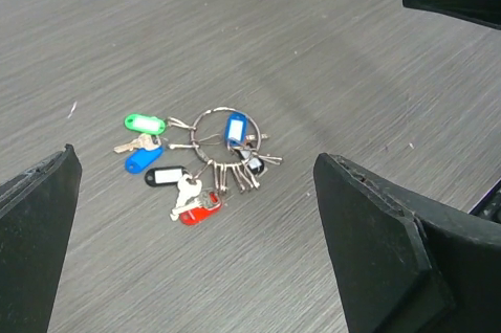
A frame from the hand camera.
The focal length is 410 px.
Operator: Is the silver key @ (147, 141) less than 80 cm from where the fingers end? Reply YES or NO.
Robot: YES
